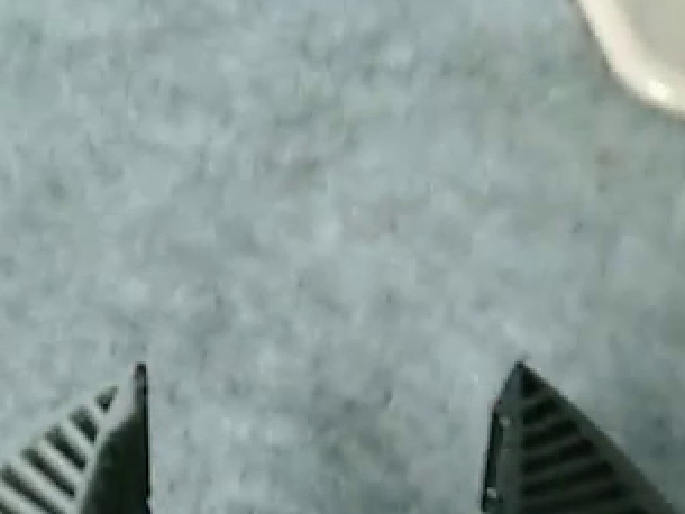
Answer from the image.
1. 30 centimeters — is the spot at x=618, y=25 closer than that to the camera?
yes
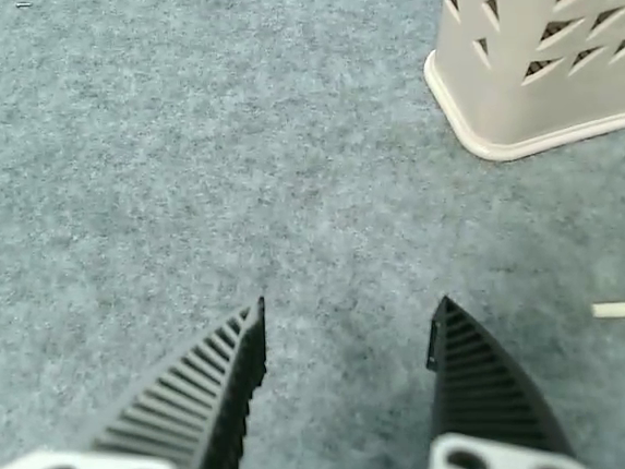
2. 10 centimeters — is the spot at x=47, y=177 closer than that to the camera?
no
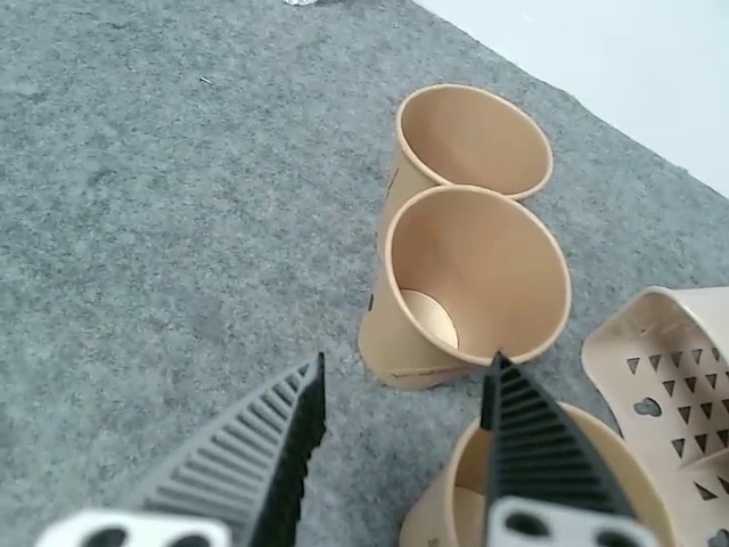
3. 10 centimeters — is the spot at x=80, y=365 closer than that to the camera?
no
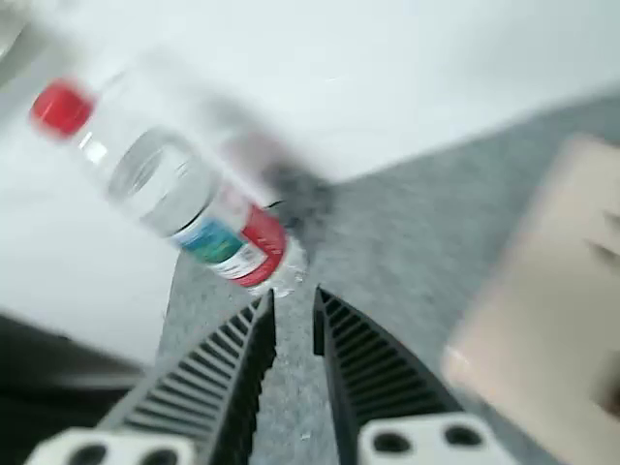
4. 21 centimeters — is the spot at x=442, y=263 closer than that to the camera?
no
